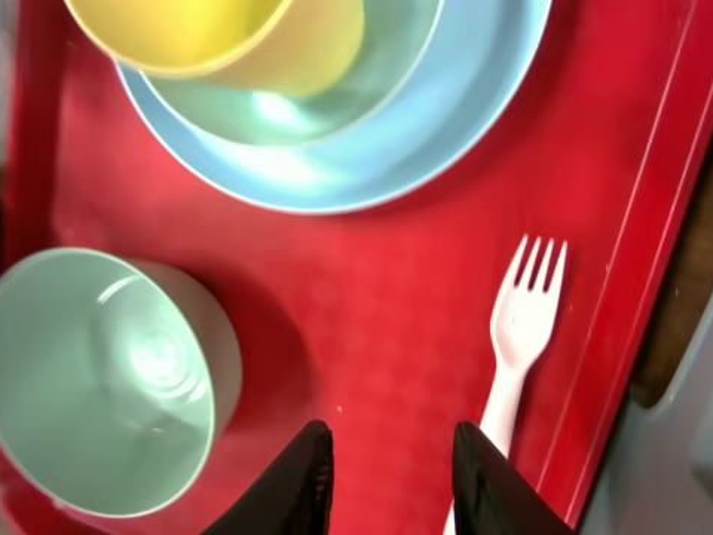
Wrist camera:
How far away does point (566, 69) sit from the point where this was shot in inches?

7.3

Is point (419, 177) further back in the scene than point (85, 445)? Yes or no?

no

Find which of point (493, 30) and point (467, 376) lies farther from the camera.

point (467, 376)

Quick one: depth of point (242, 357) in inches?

9.6

